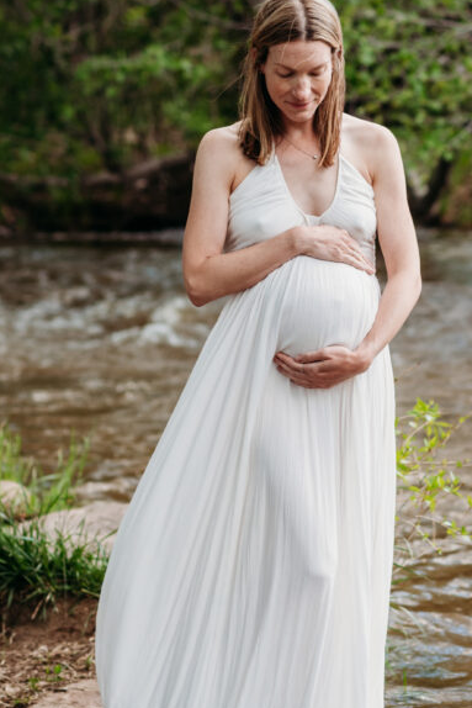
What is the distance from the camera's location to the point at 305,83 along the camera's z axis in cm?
370

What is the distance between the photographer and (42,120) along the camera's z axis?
19135 millimetres

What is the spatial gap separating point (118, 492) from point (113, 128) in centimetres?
1354

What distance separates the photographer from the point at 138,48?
18.9m

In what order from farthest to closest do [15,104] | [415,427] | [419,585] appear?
[15,104] > [419,585] > [415,427]

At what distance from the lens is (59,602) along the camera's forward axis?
5.41 m

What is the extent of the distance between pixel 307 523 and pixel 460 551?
10.6 ft

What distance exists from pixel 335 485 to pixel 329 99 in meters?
1.13

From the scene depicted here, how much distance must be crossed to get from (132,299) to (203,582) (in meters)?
11.2

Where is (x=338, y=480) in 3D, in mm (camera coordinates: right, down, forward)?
(293, 361, 3730)

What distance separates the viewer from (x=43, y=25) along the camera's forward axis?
687 inches

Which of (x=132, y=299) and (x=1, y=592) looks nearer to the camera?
(x=1, y=592)

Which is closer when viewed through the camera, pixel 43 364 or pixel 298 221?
pixel 298 221

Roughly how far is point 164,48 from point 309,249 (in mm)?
11656

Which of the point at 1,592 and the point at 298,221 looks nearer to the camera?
the point at 298,221

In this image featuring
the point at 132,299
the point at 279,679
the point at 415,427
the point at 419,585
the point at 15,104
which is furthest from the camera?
the point at 15,104

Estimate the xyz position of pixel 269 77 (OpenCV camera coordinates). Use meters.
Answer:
(0.10, -0.80, 3.75)

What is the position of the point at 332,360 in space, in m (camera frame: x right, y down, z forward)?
(0.27, 0.02, 3.65)

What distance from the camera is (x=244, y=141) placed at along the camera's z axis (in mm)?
3845

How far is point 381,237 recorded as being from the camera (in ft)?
12.8

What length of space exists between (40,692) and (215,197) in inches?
79.4

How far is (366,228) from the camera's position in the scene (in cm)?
384

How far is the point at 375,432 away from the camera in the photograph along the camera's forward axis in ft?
12.4
